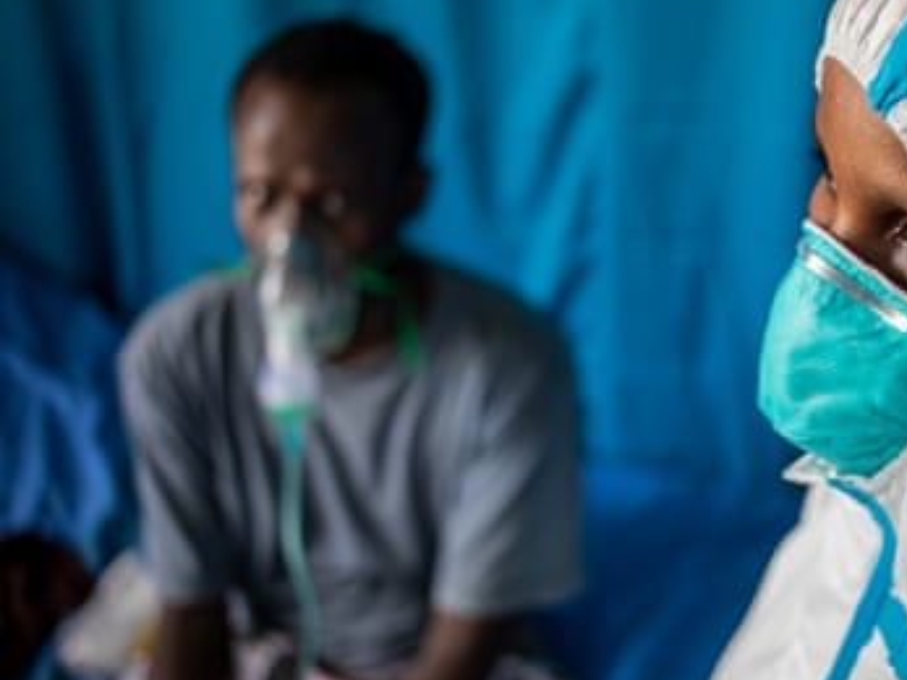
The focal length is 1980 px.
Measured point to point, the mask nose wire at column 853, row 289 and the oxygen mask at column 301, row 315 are 0.6 m apart.
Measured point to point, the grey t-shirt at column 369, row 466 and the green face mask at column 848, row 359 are 0.6 m apart.
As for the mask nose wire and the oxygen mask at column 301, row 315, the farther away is the oxygen mask.
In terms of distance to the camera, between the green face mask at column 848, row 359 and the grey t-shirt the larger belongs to the grey t-shirt.
